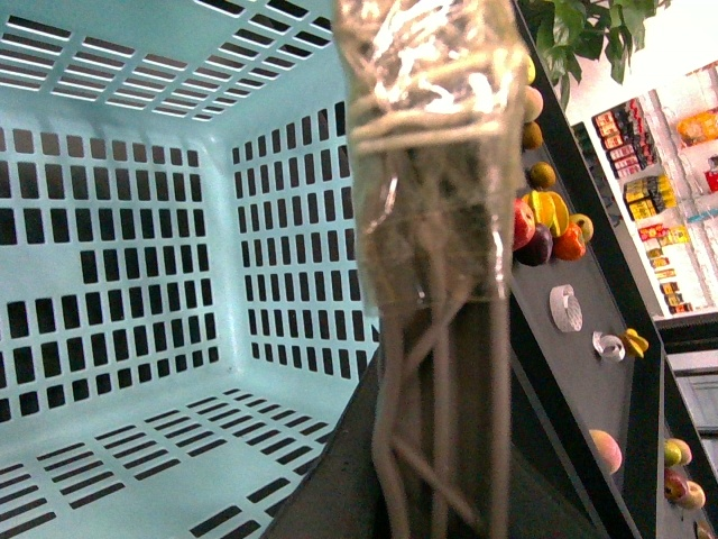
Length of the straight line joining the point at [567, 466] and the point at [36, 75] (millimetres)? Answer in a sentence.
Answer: The distance from the point at [567, 466] to the point at [36, 75] is 774 millimetres.
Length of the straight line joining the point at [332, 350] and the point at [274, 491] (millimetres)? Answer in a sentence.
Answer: The distance from the point at [332, 350] to the point at [274, 491] is 104 millimetres.
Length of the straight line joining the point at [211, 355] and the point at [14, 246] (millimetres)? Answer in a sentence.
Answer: The distance from the point at [211, 355] to the point at [14, 246] is 149 millimetres.
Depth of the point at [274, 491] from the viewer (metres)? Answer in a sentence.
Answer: In this image, the depth of the point at [274, 491] is roughly 0.222 metres.
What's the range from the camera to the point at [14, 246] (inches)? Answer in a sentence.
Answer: The range from the camera to the point at [14, 246] is 10.3 inches.
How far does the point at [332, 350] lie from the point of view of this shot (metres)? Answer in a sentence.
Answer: The camera is separated from the point at [332, 350] by 0.307 metres.
